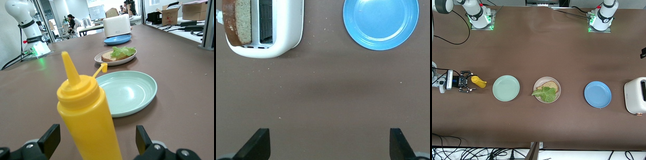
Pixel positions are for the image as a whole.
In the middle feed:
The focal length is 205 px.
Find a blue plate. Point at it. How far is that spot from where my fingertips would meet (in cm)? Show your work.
Where the fingertips would meet: pixel (330, 132), depth ≈ 16.4 cm
Blue plate: pixel (381, 11), depth ≈ 54.6 cm
Forward = object depth - fingertip depth = 54.6 - 16.4 = 38.2 cm
Right of the fingertips ≈ 11.2 cm
Down from the fingertips ≈ -18.0 cm
Total distance = √(forward² + right² + down²) = √(38.2² + 11.2² + (-18.0)²) = 43.7 cm
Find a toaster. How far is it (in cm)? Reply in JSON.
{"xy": [289, 1], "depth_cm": 40.4}
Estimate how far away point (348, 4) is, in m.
0.53
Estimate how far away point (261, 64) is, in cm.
58.1
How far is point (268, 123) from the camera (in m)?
0.62
